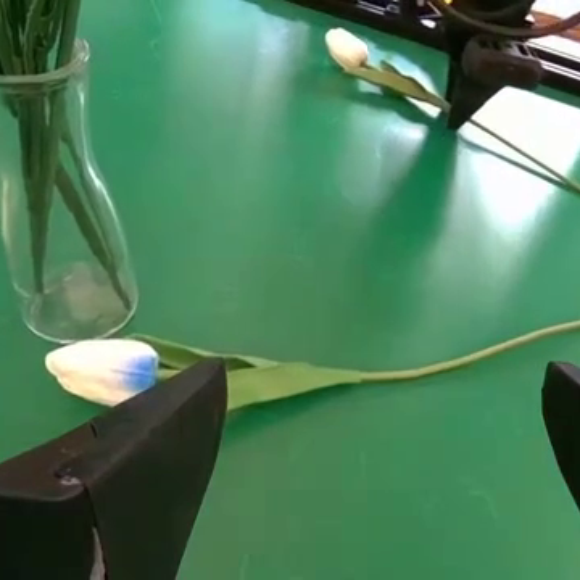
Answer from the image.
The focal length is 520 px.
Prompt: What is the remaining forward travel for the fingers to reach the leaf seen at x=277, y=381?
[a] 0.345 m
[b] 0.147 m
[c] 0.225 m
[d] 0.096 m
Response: b

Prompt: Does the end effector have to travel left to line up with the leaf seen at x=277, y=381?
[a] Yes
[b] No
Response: a

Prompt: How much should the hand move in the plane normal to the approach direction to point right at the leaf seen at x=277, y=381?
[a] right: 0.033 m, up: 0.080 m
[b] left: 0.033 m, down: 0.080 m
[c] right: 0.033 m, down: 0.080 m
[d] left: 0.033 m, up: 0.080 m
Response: b

